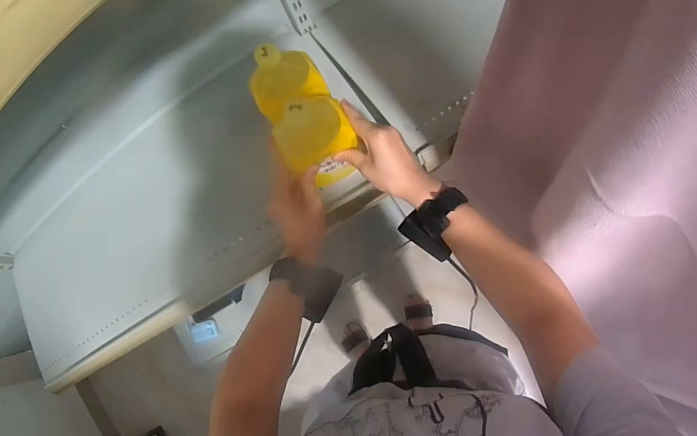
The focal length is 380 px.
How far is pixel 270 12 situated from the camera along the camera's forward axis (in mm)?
584

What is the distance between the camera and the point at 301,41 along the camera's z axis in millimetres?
653

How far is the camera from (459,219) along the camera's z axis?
384 millimetres

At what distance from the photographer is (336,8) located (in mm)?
647

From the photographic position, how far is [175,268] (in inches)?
23.54

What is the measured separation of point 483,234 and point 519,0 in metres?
0.221

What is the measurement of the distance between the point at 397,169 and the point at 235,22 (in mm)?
394

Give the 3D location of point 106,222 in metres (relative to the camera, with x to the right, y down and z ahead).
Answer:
(-0.461, 0.003, 0.629)

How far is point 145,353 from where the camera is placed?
4.726ft

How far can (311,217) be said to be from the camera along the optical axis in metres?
0.454

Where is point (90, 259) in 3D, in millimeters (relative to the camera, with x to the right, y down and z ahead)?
(-514, 78, 636)

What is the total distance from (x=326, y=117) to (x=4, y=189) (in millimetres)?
625

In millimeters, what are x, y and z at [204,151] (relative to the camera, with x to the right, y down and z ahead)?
(-240, -114, 604)

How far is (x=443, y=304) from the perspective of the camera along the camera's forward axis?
1.275 m

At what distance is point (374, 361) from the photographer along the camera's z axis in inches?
17.56

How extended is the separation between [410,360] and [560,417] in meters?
0.226
